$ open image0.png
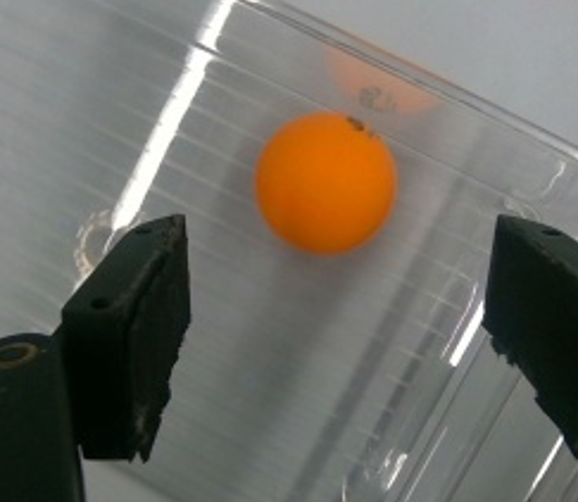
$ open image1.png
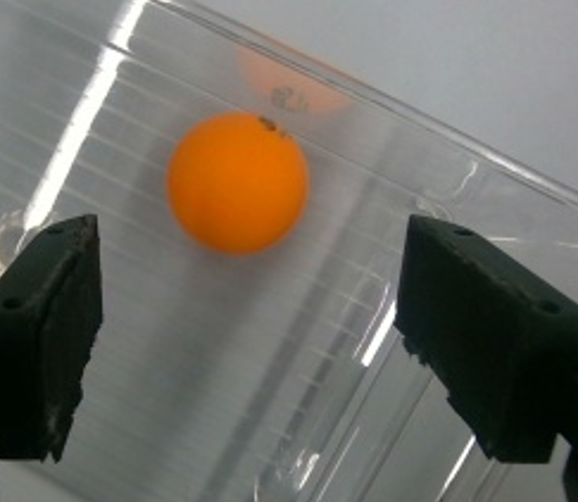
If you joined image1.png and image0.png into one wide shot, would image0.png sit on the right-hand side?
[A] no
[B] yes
A
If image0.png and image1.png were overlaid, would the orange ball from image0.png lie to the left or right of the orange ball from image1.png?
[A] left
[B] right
B
